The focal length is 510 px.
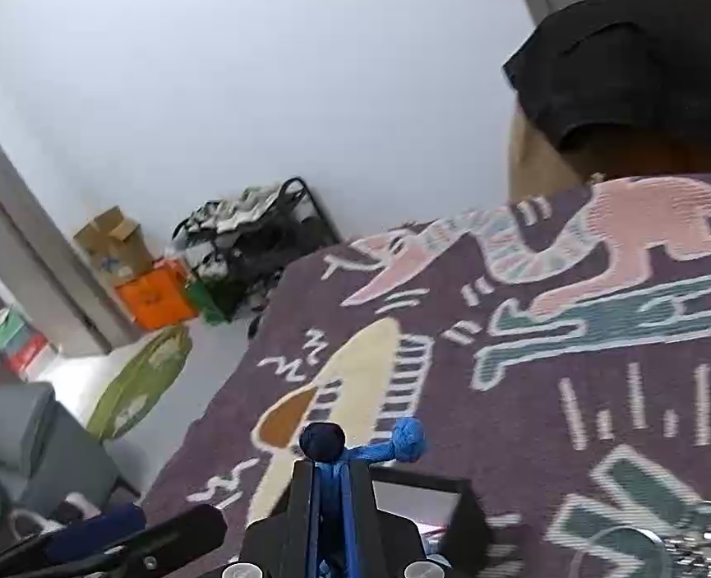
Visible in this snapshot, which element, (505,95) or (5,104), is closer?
(505,95)

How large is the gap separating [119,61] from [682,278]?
217.4cm

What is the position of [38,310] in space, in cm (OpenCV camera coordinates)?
(-205.0, 8.9, 282.8)

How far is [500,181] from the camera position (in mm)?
1765

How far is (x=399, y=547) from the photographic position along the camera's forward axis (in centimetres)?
8.8

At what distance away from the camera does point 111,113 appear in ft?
6.620

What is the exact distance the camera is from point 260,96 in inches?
71.32

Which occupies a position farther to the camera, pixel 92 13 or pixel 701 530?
pixel 92 13

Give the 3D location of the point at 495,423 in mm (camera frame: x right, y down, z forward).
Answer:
(93, 86, 316)

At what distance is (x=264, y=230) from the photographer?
200.3cm

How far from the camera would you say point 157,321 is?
2.638m

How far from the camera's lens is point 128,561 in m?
0.137

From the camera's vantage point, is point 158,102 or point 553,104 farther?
point 158,102

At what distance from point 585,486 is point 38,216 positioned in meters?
2.870

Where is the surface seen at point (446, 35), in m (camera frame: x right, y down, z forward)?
(0.303, -0.832, 1.495)

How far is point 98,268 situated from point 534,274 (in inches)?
103.13

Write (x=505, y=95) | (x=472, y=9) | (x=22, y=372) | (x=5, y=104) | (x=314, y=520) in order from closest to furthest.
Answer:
1. (x=314, y=520)
2. (x=472, y=9)
3. (x=505, y=95)
4. (x=5, y=104)
5. (x=22, y=372)

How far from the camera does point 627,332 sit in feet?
1.059

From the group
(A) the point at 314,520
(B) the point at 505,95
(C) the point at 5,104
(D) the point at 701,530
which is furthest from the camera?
(C) the point at 5,104

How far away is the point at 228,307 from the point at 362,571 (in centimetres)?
231.8

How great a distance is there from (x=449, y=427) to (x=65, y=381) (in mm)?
3163

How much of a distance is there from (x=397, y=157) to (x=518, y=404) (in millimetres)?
1607

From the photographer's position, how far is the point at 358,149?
6.058 ft
